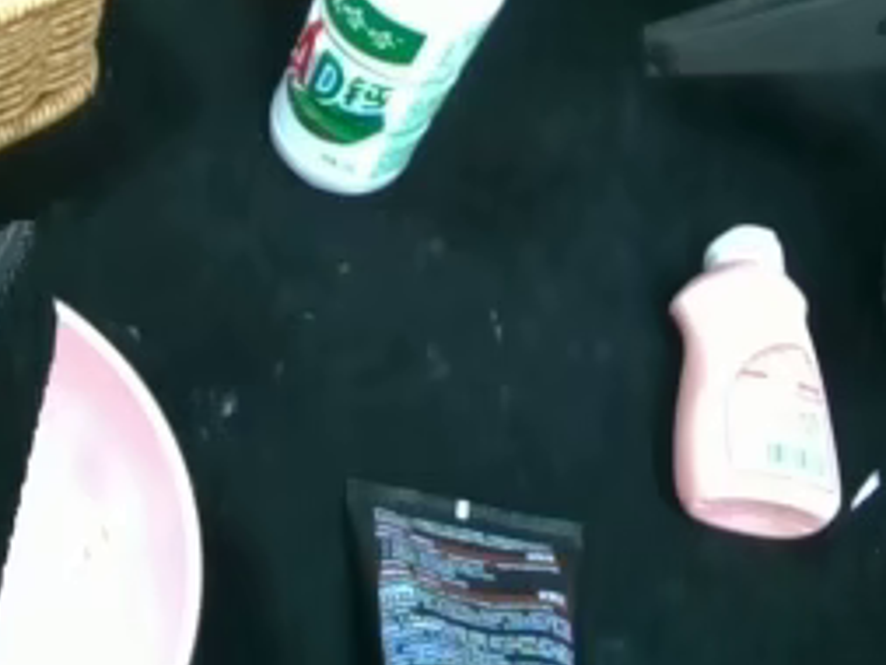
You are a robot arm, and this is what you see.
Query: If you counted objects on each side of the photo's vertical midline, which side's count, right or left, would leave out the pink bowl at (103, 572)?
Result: right
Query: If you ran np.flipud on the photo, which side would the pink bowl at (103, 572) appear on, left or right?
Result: left
